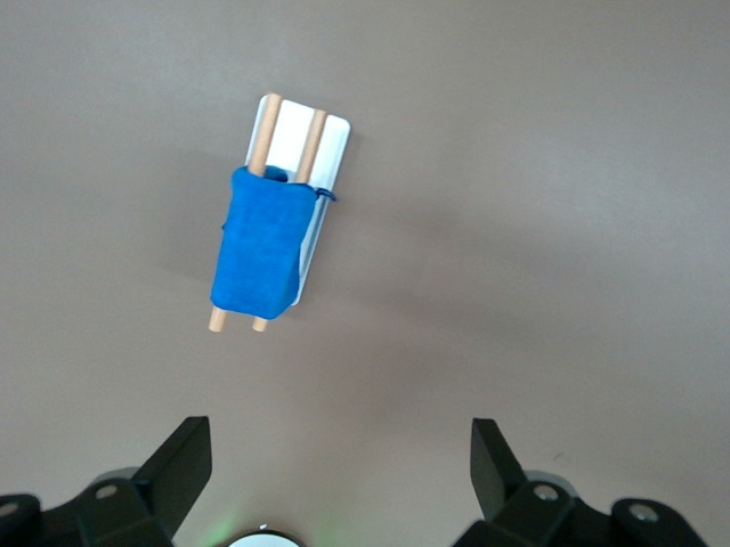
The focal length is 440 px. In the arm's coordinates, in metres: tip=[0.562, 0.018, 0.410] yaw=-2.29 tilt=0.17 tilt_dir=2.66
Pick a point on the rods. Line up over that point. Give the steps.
Rods: at (310, 133)
Spot straight below the gripper: (347, 247)
Offset right in the picture ≈ -0.030 m
Offset up in the picture ≈ 0.132 m
Picture right, in the arm's axes = (cos(yaw), sin(yaw)) = (cos(-2.29), sin(-2.29)) = (-0.659, -0.752)
Picture up, in the arm's axes = (-sin(yaw), cos(yaw)) = (0.752, -0.659)
Move = offset right × picture right + offset up × picture up = -0.030 × (-0.659, -0.752) + 0.132 × (0.752, -0.659) = (0.119, -0.064) m
Goal = tip + move = (0.562, 0.018) + (0.119, -0.064) = (0.681, -0.046) m
Length of the move = √(0.119² + (-0.064)²) = 0.135 m
Lined up already (within 0.02 m)? 0.135 ≥ 0.02, so no
